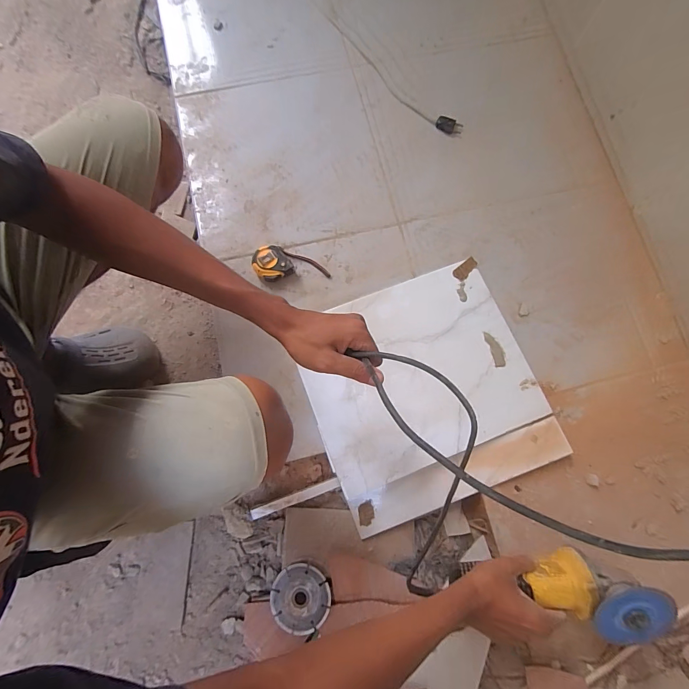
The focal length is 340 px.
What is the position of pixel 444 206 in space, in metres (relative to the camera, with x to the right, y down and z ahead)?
(0.210, -0.292, 0.729)

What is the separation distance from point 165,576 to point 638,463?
0.866m

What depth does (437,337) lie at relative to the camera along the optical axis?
653 mm

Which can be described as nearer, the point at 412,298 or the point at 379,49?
the point at 412,298

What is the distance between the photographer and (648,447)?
2.081 feet

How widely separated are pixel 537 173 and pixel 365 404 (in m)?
0.640

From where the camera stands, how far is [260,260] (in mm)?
658

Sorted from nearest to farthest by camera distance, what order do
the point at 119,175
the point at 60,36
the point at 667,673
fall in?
the point at 119,175
the point at 667,673
the point at 60,36

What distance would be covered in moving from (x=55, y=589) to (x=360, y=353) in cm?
69.2

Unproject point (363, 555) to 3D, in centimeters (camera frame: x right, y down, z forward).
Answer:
(3.3, 36.2, 59.3)

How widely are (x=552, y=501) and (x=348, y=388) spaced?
0.411 metres

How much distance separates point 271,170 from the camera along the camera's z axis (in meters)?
0.742

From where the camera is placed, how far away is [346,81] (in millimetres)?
781

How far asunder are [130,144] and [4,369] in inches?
12.25

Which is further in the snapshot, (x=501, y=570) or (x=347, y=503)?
(x=347, y=503)

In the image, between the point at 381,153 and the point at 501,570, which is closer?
the point at 501,570

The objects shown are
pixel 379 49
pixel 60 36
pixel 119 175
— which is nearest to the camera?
pixel 119 175

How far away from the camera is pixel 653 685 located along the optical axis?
546 mm

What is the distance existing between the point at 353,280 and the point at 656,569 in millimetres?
729

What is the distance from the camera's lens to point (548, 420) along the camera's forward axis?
0.616 metres

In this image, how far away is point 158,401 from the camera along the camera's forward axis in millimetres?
334

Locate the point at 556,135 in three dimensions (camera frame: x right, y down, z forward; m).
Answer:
(0.488, -0.481, 0.794)

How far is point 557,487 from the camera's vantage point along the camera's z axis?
0.617 metres
